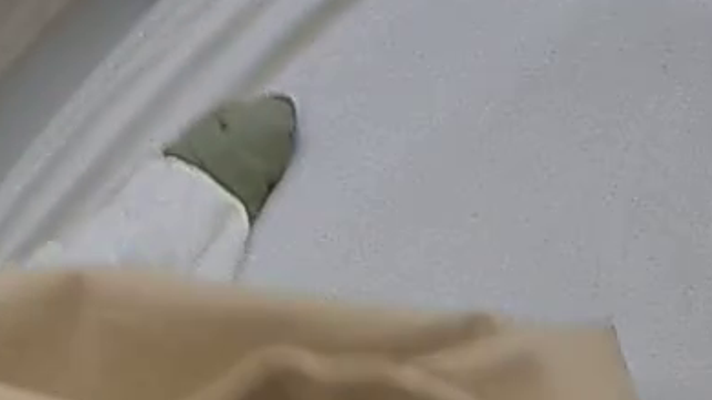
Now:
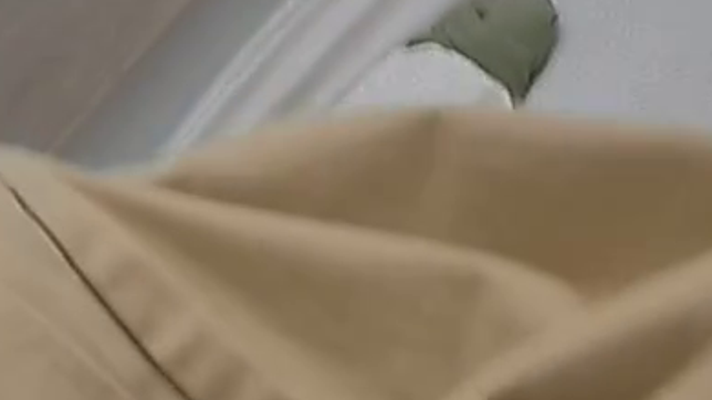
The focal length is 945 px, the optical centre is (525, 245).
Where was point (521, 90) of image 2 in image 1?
[257, 203]
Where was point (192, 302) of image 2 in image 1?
out of view
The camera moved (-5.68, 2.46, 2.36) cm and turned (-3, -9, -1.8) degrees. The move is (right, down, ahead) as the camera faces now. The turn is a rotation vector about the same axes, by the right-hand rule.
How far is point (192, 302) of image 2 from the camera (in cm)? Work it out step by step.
In image 1: out of view, so can't triangulate
Depth by eye ≈ 20.2 cm
